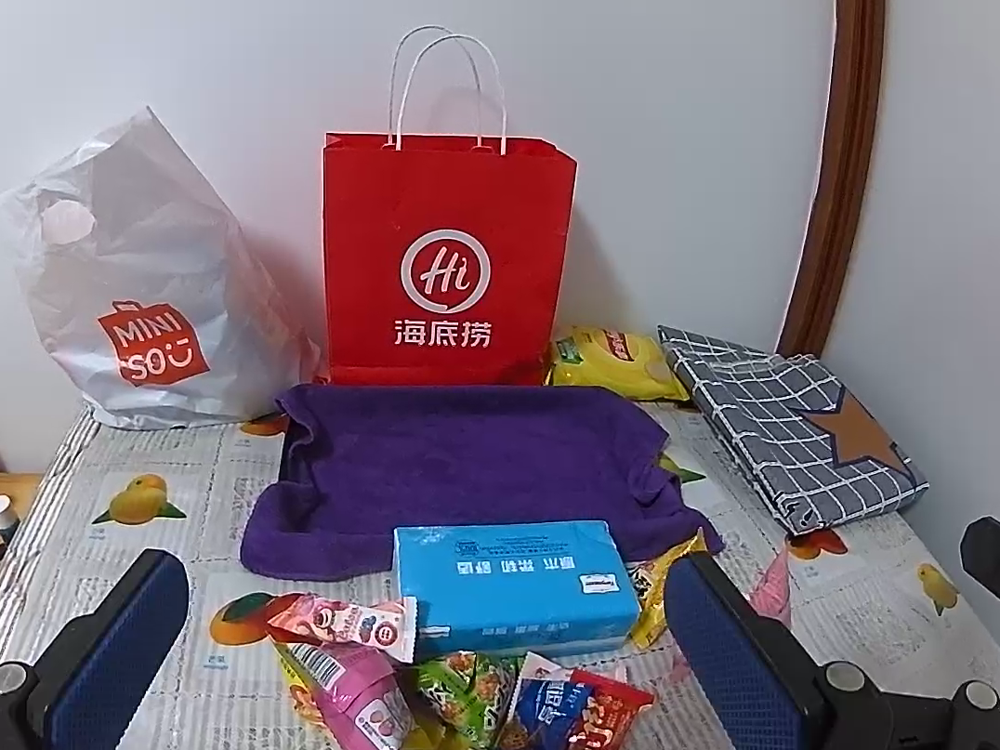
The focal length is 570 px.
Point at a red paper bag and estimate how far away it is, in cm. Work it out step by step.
Pixel: (445, 234)
Edges: (323, 209), (570, 209)
Size in pixels = 570 - 323 = 247 px
Physical size ≈ 22.3 cm
Depth = focal length × physical size / size in pixels = 570 × 22.3 / 247 = 51.5 cm
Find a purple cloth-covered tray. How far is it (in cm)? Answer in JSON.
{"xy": [373, 461], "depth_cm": 52.2}
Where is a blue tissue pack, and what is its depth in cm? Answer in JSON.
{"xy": [522, 587], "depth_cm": 33.9}
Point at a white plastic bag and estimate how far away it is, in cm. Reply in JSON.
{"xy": [151, 297], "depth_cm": 44.4}
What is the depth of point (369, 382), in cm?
58.3
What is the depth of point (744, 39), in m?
0.538
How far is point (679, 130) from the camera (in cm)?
59.9
